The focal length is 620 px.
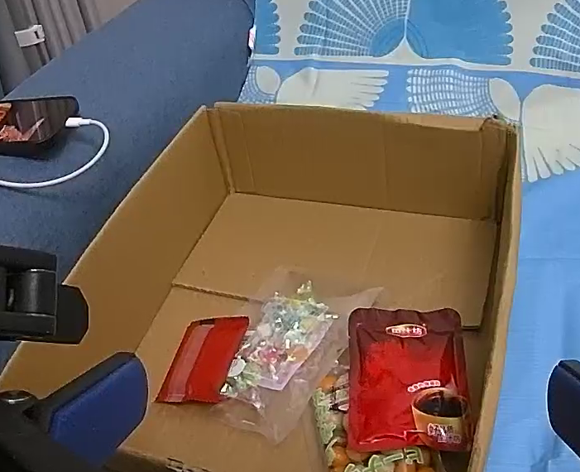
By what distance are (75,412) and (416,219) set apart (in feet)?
1.558

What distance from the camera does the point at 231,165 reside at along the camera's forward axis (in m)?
0.600

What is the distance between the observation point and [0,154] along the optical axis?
496 millimetres

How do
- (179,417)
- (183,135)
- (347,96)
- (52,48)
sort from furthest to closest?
(52,48)
(347,96)
(183,135)
(179,417)

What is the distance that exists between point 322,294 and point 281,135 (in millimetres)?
155

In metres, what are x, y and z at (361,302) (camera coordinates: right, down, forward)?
(0.053, 0.050, 0.462)

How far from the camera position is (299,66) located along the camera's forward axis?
0.772 meters

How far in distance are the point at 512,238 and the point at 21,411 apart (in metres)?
0.339

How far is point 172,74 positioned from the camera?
25.66 inches

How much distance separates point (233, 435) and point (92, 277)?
14.8cm

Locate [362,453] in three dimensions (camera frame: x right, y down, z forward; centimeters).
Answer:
(4.3, 13.4, 36.5)

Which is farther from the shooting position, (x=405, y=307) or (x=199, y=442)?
(x=405, y=307)

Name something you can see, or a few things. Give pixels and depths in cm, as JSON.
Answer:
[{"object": "cardboard box", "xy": [507, 257], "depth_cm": 36.3}]

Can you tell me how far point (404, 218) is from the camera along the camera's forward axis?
557 millimetres

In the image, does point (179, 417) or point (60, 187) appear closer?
point (179, 417)

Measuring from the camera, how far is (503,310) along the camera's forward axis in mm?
332

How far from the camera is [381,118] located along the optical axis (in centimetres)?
51.0

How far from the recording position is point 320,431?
388 millimetres
